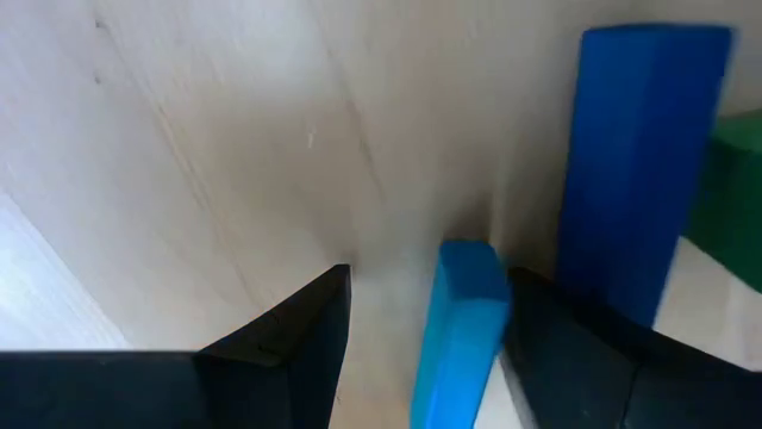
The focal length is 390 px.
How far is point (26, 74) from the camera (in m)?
0.085
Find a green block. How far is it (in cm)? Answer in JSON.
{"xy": [737, 179], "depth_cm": 8.1}
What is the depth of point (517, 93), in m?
0.089
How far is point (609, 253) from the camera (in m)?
0.086
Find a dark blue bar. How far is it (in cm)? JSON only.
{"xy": [644, 155], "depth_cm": 7.5}
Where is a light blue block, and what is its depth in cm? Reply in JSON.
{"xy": [458, 340], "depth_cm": 9.2}
